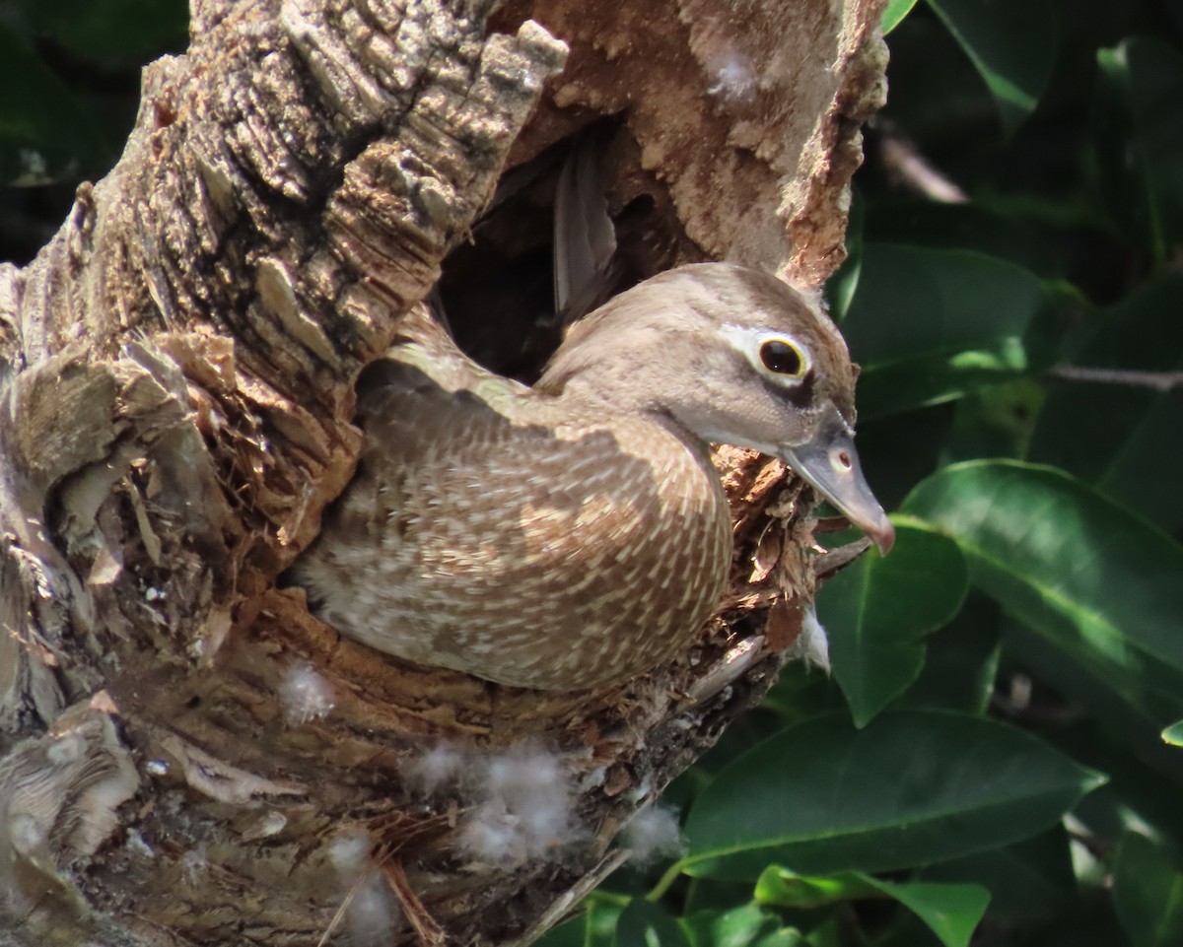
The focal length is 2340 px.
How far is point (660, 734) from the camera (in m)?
0.63
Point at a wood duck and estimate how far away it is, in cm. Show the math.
Location: (580, 480)
Edge pixels: (319, 613), (845, 348)
Size in the image = sqrt((845 - 319)**2 + (613 - 348)**2) = 589 px
True size ~ 14.7 cm
Depth = focal length * true size / size in the image = 2340 * 14.7 / 589 = 58.4 cm
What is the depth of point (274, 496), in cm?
55.0
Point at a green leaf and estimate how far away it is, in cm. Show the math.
Location: (879, 796)
Edge pixels: (687, 821), (1095, 775)
Size in the image = sqrt((1095 - 687)**2 + (821 - 775)**2) = 411 px
True size ~ 11.8 cm
Depth = focal length * true size / size in the image = 2340 * 11.8 / 411 = 67.2 cm
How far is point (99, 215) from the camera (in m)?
0.57
